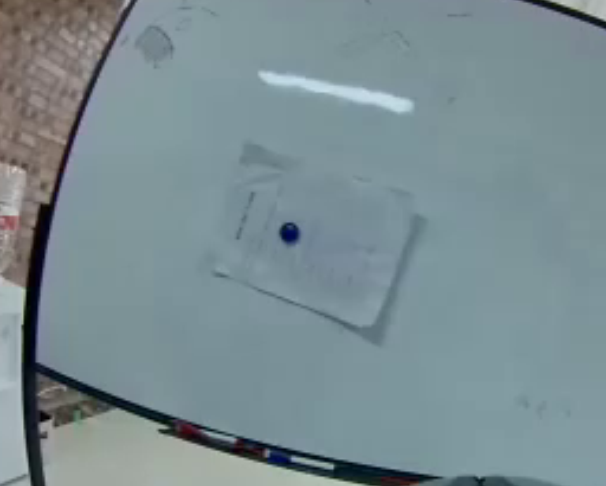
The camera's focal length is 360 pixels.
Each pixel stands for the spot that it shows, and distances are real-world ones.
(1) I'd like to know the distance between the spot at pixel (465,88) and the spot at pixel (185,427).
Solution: 730 millimeters
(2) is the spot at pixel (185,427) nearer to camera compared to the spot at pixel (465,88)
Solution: nope
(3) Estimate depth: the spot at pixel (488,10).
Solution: 524 millimeters
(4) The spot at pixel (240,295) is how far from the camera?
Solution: 592 millimeters
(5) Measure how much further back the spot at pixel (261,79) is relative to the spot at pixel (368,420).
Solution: 134 millimeters
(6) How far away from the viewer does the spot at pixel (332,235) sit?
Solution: 553 millimeters
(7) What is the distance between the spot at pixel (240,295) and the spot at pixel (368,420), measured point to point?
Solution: 277 millimeters
